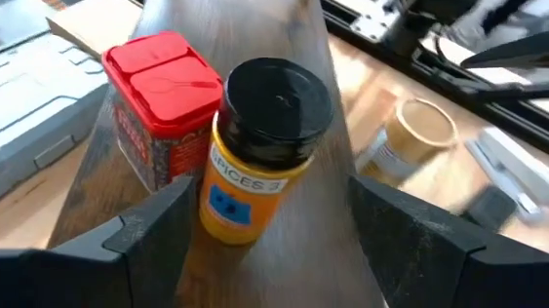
Would the red container located at (166, 82) sit on the right once the photo is rotated through 180 degrees?
Yes.
Which way should the wrist camera pan, left or right, to push the red container located at (166, 82) out of the image soonest?
Right.
